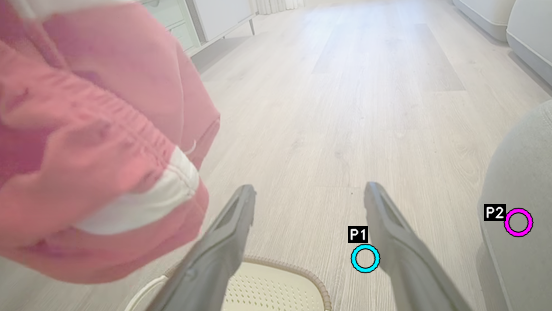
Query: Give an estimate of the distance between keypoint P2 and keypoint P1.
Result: about 32.5 centimetres
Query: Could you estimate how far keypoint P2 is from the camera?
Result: about 35.1 centimetres
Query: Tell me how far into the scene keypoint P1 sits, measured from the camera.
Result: about 61.1 centimetres
